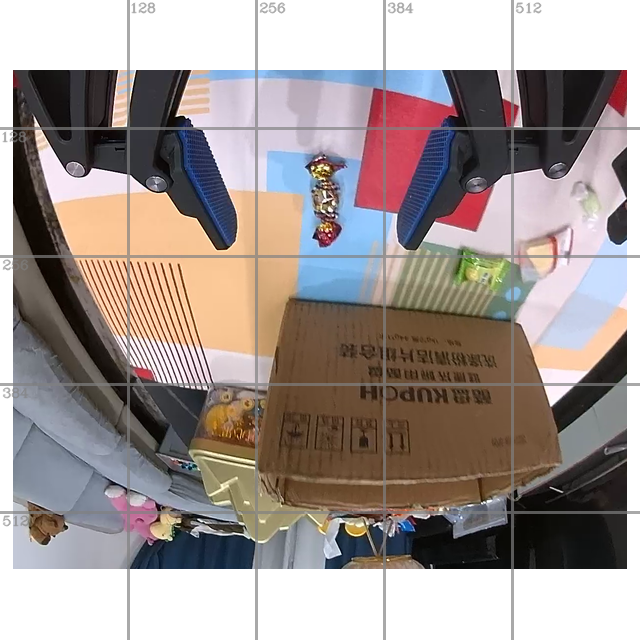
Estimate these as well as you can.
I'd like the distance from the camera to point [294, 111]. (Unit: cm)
Approximately 15.6 centimeters.
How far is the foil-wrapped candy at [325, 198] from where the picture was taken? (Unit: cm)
Approximately 18.1 centimeters.
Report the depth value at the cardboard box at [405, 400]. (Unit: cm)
Approximately 19.8 centimeters.
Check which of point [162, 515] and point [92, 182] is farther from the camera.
Point [162, 515].
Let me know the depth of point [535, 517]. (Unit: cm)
Approximately 115.1 centimeters.
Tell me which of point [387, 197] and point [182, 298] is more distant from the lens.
Point [182, 298].
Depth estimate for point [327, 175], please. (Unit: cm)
Approximately 17.9 centimeters.
